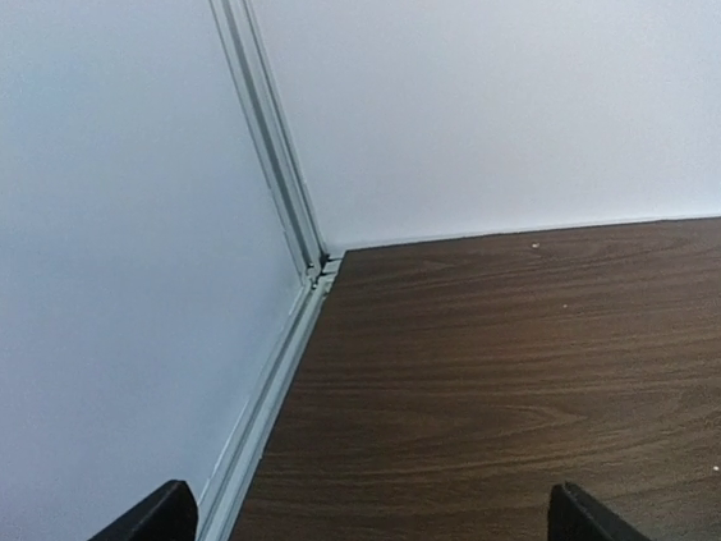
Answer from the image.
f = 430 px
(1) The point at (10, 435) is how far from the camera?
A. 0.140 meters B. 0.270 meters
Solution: A
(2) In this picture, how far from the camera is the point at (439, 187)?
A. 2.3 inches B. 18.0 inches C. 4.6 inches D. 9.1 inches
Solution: B
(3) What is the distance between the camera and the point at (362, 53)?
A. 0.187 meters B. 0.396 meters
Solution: B
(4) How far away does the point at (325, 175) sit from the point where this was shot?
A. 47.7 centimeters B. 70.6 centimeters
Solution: A
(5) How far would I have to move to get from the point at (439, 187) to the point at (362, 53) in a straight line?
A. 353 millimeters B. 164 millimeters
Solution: B
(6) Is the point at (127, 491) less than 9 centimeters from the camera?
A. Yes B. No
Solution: B
